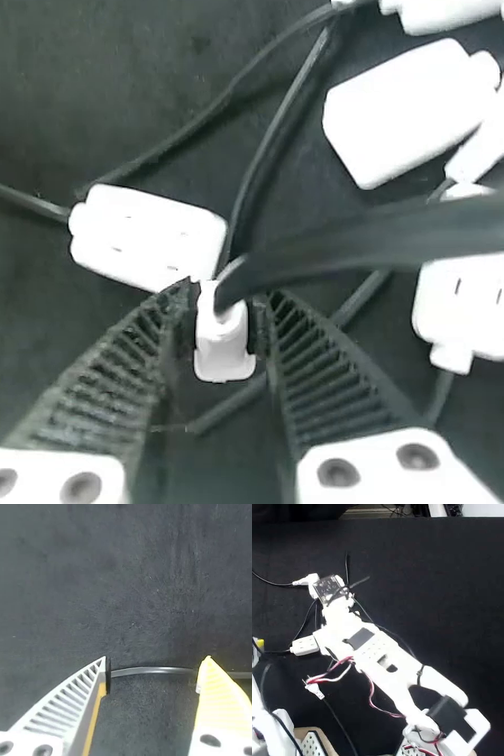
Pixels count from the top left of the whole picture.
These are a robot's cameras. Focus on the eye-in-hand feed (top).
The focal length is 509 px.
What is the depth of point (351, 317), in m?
0.176
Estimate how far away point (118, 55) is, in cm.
20.3
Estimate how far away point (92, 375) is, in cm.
9.6
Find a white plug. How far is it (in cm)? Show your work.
Position in the image: (221, 341)
Opposite edges: (196, 331), (247, 331)
Size in pixels = 247 - 196 = 51 px
True size ≈ 1.2 cm
Depth = focal length · true size / size in pixels = 509 · 1.2 / 51 = 12.0 cm
